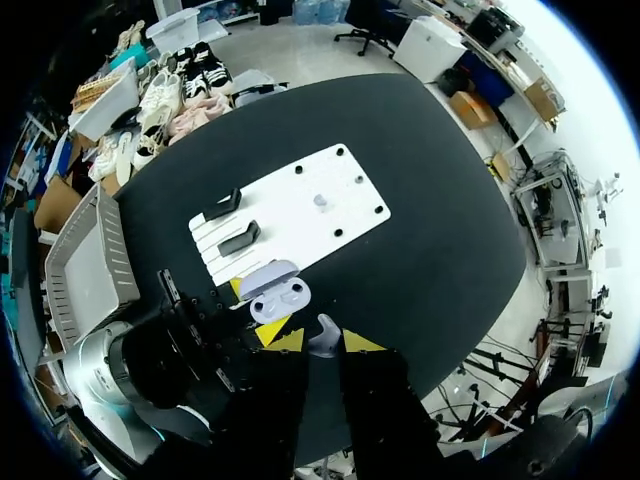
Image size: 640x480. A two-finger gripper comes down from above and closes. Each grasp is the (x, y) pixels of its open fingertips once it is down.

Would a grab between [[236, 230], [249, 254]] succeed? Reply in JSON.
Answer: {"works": true}

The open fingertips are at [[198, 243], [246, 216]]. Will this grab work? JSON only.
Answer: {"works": false, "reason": "misses"}

